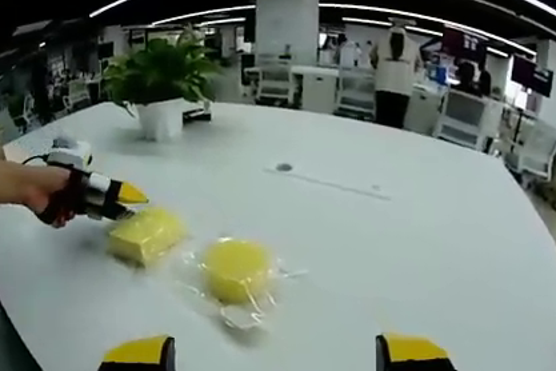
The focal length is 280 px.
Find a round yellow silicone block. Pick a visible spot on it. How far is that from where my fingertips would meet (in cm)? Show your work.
Where the fingertips would meet: pixel (297, 329), depth ≈ 12.8 cm
Round yellow silicone block: pixel (238, 266), depth ≈ 32.2 cm
Forward = object depth - fingertip depth = 32.2 - 12.8 = 19.4 cm
Right of the fingertips ≈ -5.3 cm
Down from the fingertips ≈ 0.4 cm
Straight-line distance = √(forward² + right² + down²) = √(19.4² + (-5.3)² + 0.4²) = 20.1 cm
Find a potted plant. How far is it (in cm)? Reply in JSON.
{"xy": [163, 76], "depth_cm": 68.4}
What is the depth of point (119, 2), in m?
3.669
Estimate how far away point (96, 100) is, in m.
4.561
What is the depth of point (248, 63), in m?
4.801
